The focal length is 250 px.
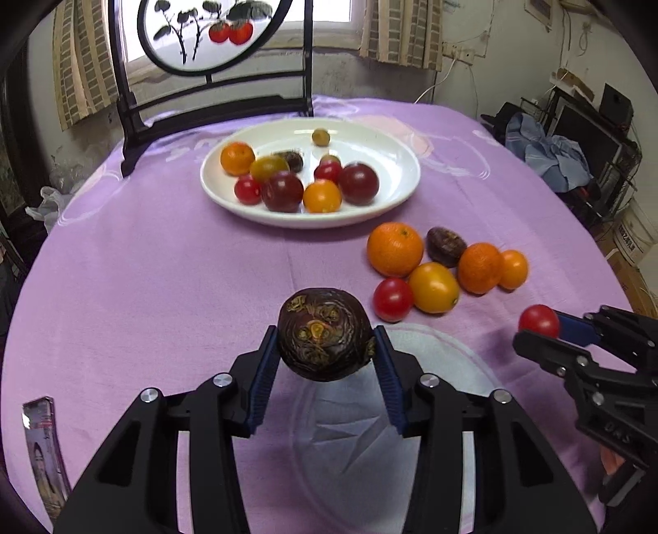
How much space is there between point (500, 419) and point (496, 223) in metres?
0.275

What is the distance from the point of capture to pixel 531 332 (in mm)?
106

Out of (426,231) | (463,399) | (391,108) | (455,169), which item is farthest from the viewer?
(391,108)

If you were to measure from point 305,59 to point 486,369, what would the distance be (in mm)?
468

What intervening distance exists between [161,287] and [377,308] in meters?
0.179

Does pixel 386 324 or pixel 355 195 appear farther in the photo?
pixel 355 195

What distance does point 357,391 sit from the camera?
14.8 cm

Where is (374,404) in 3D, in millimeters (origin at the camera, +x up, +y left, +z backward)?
(-85, -31, -143)

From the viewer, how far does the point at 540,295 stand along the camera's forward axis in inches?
7.57

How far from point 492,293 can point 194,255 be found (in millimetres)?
278

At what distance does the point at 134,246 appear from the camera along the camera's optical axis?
21.3 centimetres

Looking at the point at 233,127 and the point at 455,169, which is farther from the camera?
the point at 233,127

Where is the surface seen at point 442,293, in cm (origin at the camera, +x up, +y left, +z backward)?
(-1.6, -8.1, -16.1)

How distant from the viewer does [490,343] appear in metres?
0.166

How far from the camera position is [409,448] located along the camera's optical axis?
0.123 metres

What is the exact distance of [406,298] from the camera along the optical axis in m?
0.166

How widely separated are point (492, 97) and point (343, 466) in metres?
1.544

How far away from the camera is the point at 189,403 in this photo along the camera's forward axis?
6.6 centimetres

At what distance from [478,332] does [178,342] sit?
9.14 inches

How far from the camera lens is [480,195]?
0.934ft

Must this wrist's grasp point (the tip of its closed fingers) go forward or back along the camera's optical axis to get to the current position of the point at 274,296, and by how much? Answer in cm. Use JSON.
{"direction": "forward", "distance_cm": 5.8}

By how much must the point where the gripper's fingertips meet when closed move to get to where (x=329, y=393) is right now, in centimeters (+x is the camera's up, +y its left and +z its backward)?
(-4.3, -0.3, -1.7)

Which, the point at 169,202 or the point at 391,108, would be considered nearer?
the point at 169,202

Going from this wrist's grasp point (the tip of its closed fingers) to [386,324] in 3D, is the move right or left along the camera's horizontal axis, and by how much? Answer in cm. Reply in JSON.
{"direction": "right", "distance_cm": 4.5}

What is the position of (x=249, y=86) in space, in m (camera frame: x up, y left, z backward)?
(0.744, 0.304, -0.787)

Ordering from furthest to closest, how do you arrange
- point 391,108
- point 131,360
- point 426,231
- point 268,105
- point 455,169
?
point 391,108, point 268,105, point 455,169, point 426,231, point 131,360

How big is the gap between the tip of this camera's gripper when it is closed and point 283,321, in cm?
2.9
